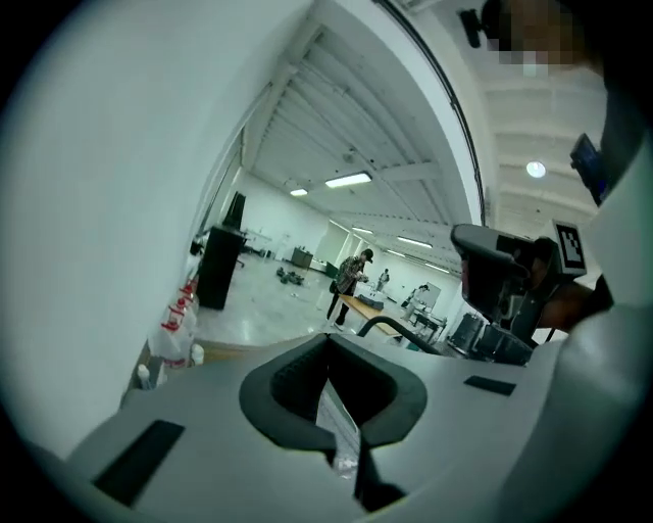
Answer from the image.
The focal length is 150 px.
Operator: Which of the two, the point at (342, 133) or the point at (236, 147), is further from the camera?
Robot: The point at (236, 147).
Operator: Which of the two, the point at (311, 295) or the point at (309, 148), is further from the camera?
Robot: The point at (311, 295).
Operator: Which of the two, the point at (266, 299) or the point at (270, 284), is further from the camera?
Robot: The point at (270, 284).
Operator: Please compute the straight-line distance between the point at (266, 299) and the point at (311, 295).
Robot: Around 1.40m.
